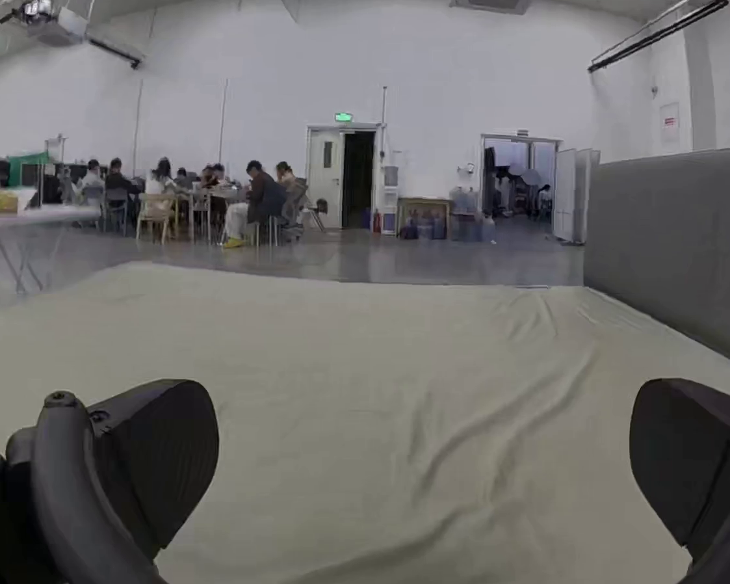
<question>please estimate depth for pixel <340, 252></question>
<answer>Estimated at 5.147 m.</answer>
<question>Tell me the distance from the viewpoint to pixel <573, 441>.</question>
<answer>Close to 0.474 m.</answer>
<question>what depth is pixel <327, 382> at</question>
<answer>I'd estimate 0.691 m.</answer>
